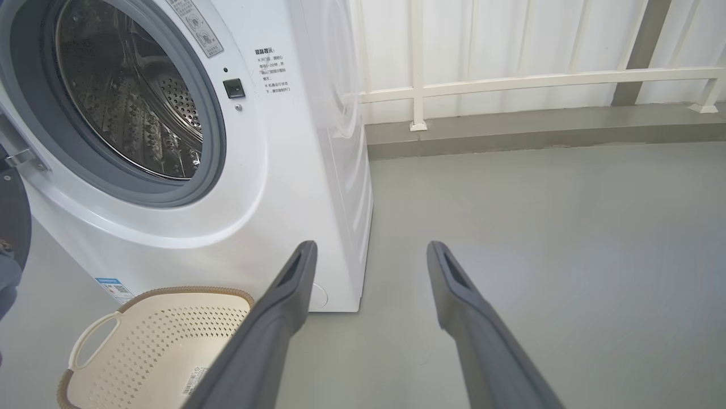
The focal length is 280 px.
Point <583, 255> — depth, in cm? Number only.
61.4
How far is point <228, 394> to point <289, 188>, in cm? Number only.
36.0
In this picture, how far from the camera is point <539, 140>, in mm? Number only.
1014
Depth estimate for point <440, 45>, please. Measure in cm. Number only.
101.6
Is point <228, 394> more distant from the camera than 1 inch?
yep
